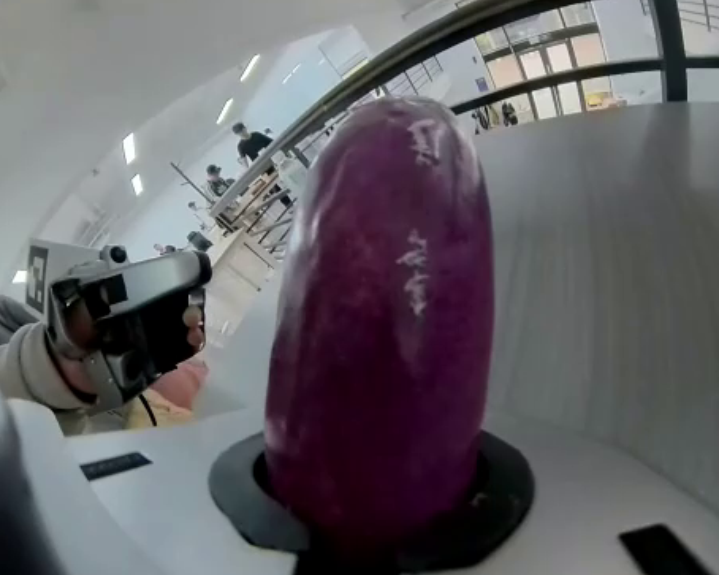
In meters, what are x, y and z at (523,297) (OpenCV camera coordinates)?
(0.146, 0.011, 0.187)

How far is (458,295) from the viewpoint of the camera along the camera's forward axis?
55mm

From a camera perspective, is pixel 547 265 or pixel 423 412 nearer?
pixel 423 412

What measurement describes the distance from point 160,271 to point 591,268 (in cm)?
32.4

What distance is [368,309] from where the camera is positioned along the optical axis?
53 millimetres

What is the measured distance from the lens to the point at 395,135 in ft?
0.186

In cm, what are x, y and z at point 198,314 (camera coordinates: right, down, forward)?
(-12.0, 2.1, 16.4)

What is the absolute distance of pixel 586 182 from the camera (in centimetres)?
19.9

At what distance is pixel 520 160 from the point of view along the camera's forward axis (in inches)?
11.79

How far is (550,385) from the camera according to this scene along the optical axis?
0.442 feet

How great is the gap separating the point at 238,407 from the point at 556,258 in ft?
1.631

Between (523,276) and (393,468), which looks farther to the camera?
(523,276)

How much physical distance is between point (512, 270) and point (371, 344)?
0.717 feet

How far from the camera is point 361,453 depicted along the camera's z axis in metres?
0.050

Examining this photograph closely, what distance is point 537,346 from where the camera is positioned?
157mm

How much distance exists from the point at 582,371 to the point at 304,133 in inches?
40.07

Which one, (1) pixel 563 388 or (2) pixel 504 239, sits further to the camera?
(2) pixel 504 239

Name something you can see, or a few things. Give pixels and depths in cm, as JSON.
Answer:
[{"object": "eggplant", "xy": [384, 320], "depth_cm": 5.2}]
